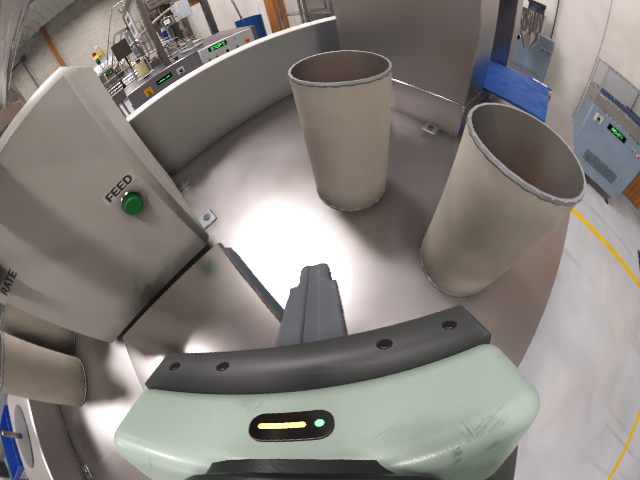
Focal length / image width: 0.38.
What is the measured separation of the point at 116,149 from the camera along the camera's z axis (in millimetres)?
156

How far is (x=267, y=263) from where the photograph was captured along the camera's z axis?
0.982 ft

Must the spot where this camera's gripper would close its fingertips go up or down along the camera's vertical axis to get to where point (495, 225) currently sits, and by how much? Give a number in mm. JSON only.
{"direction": "up", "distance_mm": 39}

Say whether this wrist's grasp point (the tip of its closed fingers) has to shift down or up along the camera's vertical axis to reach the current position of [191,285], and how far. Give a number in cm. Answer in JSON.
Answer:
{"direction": "down", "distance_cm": 2.1}

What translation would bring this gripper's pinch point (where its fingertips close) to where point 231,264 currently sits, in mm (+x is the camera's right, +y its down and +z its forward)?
(-92, -4, 59)

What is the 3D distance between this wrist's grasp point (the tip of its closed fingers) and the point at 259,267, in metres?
0.137

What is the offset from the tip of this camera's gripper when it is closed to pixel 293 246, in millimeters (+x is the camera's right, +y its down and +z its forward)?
(-32, -21, 122)

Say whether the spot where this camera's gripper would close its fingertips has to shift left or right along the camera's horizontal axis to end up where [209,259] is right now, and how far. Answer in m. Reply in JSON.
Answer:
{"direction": "left", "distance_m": 0.122}

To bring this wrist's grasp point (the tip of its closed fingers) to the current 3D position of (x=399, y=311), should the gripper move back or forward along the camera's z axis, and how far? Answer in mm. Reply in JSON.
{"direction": "forward", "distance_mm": 62}

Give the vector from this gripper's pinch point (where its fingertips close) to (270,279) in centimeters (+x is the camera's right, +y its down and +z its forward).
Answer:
(-5.9, 1.9, 10.4)

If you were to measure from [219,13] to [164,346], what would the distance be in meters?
7.885

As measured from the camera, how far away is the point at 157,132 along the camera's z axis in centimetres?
35.4

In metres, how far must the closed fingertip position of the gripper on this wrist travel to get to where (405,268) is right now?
0.133

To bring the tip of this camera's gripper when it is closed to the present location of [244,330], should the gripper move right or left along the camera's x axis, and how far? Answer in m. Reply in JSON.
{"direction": "left", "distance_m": 0.068}

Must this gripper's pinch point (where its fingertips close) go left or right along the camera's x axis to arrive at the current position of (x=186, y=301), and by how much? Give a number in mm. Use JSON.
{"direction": "left", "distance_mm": 143}

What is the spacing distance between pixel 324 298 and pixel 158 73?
258.2cm

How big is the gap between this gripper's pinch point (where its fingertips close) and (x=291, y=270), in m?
0.111

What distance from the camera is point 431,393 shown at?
0.041 metres

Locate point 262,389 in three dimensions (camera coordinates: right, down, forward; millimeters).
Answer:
(-15, 40, 54)

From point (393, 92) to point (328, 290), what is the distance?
436 mm
